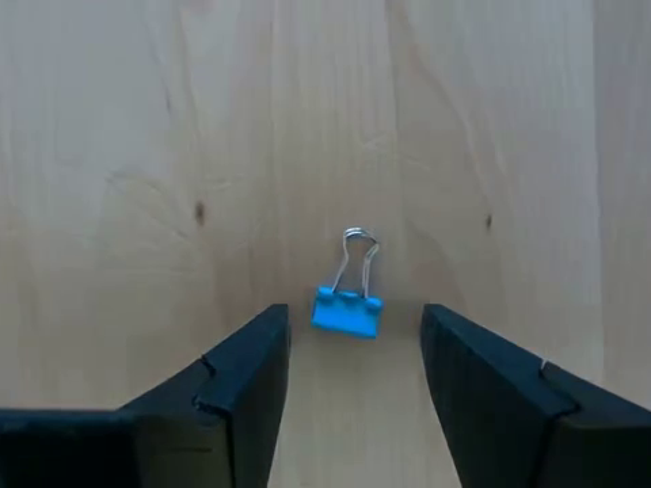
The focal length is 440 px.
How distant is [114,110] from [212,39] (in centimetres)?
2.7

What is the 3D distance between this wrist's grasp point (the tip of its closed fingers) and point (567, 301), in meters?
0.055

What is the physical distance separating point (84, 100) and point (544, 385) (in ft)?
0.345

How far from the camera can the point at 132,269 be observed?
3.95 inches

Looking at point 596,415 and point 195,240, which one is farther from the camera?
point 195,240

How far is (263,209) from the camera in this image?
101 millimetres

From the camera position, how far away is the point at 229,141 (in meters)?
0.099

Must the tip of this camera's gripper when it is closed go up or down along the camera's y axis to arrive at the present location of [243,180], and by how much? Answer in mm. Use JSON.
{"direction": "up", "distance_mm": 35}

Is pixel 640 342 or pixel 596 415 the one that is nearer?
pixel 596 415

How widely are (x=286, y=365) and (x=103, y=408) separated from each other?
0.158ft

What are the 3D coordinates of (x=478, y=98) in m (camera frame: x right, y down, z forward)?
(0.035, -0.033, 0.102)

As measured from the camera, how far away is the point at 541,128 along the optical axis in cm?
10.4

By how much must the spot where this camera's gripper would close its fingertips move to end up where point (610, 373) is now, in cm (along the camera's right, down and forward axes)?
(6.8, 1.3, 0.4)

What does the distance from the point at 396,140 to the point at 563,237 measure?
0.047 meters

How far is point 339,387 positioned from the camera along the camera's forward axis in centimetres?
10.8

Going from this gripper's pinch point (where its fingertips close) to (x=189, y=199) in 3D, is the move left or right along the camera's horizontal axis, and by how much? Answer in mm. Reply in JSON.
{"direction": "left", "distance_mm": 36}

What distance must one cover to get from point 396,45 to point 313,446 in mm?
98

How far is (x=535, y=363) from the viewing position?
74 mm

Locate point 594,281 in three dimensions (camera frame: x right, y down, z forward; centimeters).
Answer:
(6.6, 0.9, 11.0)

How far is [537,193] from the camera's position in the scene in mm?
106

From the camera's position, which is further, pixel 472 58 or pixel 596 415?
pixel 472 58

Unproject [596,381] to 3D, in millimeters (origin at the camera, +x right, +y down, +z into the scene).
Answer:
(68, 35, 114)

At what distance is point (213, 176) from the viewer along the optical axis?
0.326 feet

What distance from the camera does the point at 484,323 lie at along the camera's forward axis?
0.358ft
